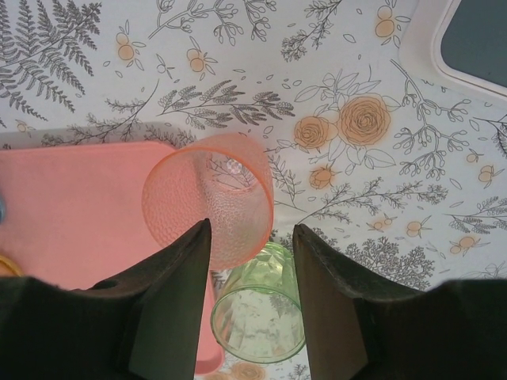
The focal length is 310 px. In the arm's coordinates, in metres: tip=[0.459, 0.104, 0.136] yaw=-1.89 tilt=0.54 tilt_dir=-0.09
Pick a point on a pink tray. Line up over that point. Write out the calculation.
Pink tray: at (73, 197)
Spot straight below the gripper: (273, 163)
Offset right in the picture ~ -0.190 m
Offset up in the picture ~ -0.039 m
Picture right, in the arm's axes = (cos(yaw), sin(yaw)) = (cos(-1.89), sin(-1.89)) = (-0.314, -0.949)
Picture up, in the arm's axes = (-sin(yaw), cos(yaw)) = (0.949, -0.314)
Move = offset right * picture right + offset up * picture up = -0.190 * (-0.314, -0.949) + (-0.039) * (0.949, -0.314) = (0.023, 0.193) m
Target = tip + move = (0.459, 0.104) + (0.023, 0.193) = (0.482, 0.297) m
Length of the move = sqrt(0.023**2 + 0.193**2) = 0.194 m
Already lined up (within 0.02 m)? 0.194 >= 0.02, so no
